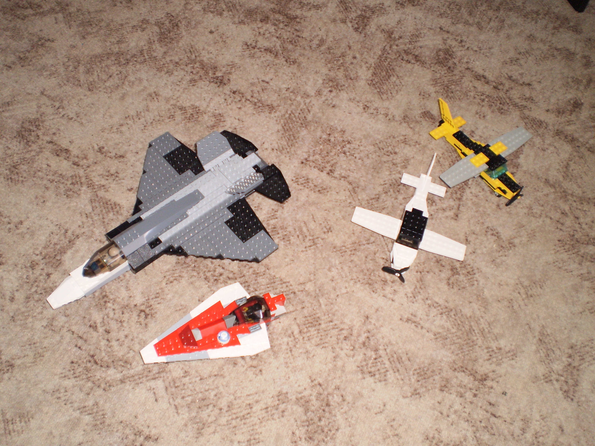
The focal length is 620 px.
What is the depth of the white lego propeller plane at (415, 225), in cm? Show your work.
Endpoints: (428, 167), (462, 259)
True size ≈ 13.7 cm
Size in the image = √((462 − 428)² + (259 − 167)²) = 98 px
Distance from the camera = focal length × true size ÷ size in the image = 620 × 13.7 ÷ 98 = 86.7 cm
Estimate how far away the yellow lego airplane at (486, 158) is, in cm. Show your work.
Endpoints: (438, 102), (531, 135)
True size ≈ 14.9 cm
Size in the image = √((531 − 438)² + (135 − 102)²) = 99 px
Distance from the camera = focal length × true size ÷ size in the image = 620 × 14.9 ÷ 99 = 93.3 cm
